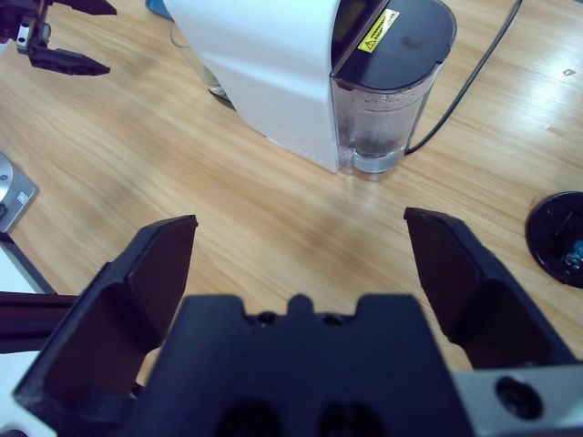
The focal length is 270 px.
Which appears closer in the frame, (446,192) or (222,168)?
(446,192)

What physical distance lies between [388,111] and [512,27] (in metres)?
0.34

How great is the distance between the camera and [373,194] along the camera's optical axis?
35.9 centimetres

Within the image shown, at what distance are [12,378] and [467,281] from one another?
616mm

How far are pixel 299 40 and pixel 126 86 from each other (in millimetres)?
459

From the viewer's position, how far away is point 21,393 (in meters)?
0.05

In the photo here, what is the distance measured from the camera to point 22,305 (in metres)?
0.25

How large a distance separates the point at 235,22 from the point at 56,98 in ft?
1.79

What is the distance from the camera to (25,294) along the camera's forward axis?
0.26m

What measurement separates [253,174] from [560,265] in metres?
0.39

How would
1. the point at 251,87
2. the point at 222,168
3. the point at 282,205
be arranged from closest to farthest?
1. the point at 251,87
2. the point at 282,205
3. the point at 222,168

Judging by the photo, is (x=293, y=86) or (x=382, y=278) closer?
(x=293, y=86)

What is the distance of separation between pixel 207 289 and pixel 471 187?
0.37 meters

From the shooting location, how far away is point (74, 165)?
0.48 m

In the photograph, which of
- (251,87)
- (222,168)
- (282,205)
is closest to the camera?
(251,87)

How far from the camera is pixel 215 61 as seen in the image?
29.9cm

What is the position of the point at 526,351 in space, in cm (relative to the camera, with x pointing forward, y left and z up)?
(6.4, -5.5, -2.9)

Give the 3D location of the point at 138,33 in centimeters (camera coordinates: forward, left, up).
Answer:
(53.6, 32.5, 40.0)

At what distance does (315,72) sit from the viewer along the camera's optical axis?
0.22 metres

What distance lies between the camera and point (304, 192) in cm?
37.8

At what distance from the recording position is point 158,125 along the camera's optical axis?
1.516 ft

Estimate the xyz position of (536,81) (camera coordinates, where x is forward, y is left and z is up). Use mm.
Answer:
(354, -319, 202)

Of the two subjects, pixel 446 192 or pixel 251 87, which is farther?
pixel 446 192
